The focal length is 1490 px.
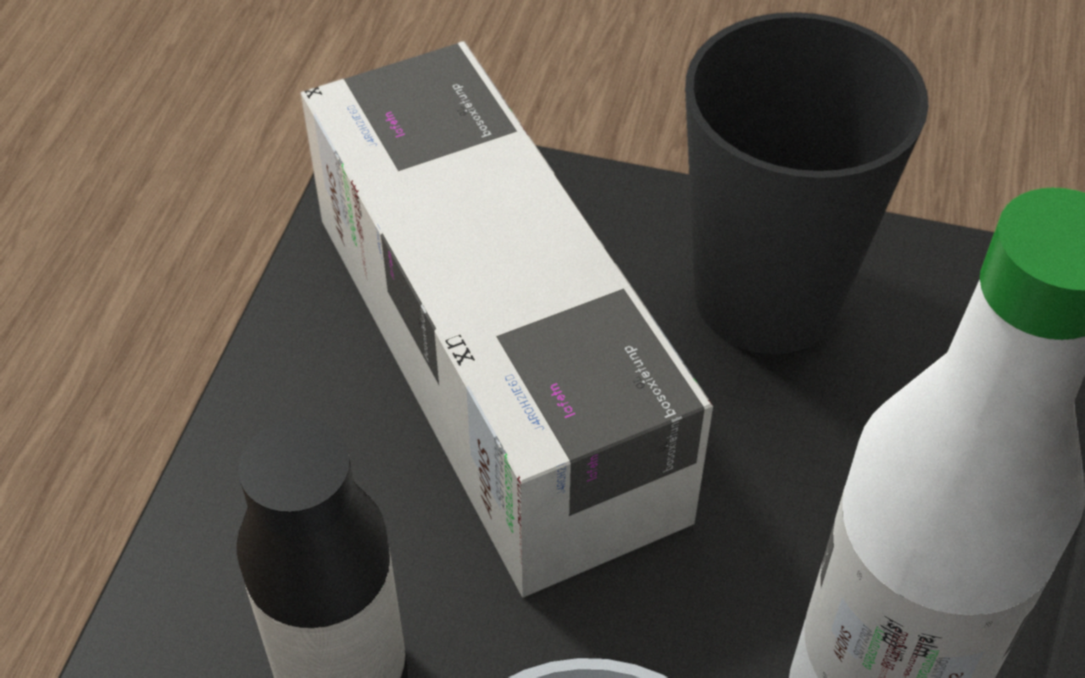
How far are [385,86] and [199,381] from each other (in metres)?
0.90

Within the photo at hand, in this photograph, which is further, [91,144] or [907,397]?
[91,144]

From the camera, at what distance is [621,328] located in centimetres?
50.6

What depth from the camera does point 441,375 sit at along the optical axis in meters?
0.52

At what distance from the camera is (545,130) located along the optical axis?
5.374ft

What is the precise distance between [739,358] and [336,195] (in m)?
0.17

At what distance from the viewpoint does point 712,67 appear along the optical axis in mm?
546

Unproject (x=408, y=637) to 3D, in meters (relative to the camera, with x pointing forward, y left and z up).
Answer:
(0.517, 0.047, -0.104)

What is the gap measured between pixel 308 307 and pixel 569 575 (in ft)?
0.54

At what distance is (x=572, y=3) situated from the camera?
1771 millimetres

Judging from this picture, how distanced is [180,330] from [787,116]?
0.99 m

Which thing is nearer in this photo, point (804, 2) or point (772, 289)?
point (772, 289)

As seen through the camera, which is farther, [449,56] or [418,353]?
[449,56]

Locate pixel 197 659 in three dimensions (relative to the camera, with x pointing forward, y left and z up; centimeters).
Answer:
(51.2, 11.9, -11.0)

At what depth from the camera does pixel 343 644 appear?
0.44m

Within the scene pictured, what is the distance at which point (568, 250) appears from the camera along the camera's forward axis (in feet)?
1.73

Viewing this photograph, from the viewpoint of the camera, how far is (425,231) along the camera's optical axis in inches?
20.98
